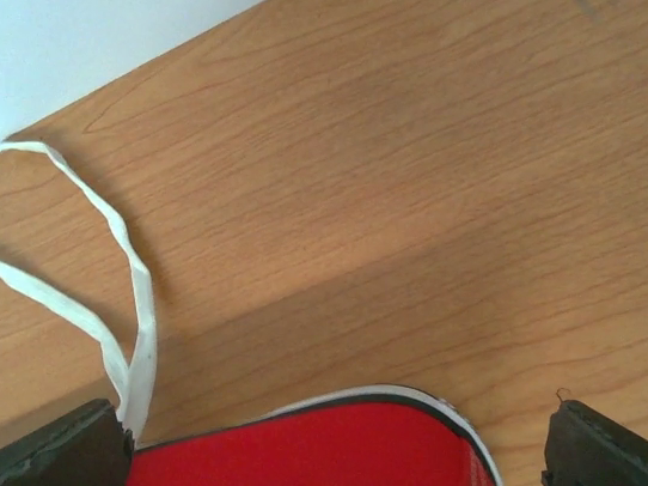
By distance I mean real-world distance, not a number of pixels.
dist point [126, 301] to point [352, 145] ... 11.4 centimeters
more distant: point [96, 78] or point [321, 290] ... point [96, 78]
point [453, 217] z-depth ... 16.4 centimeters
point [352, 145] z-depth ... 18.1 centimeters
